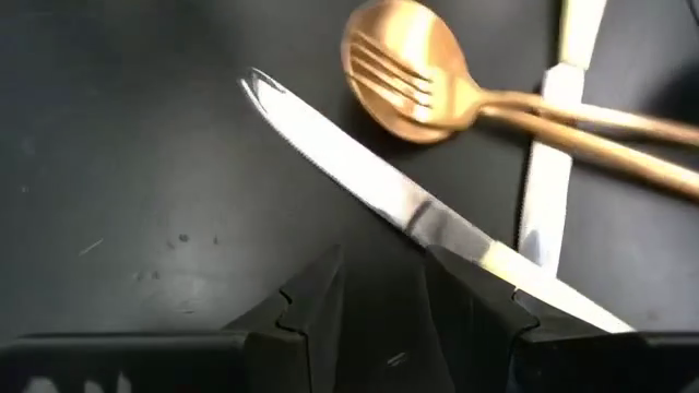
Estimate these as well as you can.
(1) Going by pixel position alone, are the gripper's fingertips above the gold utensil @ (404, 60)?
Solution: No.
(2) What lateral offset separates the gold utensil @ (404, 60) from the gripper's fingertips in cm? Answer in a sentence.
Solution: The left/right displacement of the gold utensil @ (404, 60) relative to the tool tip is 0.7 centimetres right.
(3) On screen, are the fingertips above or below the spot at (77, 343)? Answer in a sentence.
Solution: The fingertips appear above the spot at (77, 343) in the image.
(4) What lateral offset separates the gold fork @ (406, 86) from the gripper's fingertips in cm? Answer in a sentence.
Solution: The left/right displacement of the gold fork @ (406, 86) relative to the tool tip is 0.7 centimetres right.
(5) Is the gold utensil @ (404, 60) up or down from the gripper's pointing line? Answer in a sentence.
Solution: For pointing at the gold utensil @ (404, 60), the required vertical shift in the gripper's own frame is up.
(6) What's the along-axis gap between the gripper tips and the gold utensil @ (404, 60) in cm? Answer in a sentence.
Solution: The remaining forward travel before the fingers are even with the gold utensil @ (404, 60) is 2.7 centimetres.
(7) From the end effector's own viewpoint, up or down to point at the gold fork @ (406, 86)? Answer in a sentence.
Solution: For the fingers to point right at the gold fork @ (406, 86), the wrist-cam view says move up.
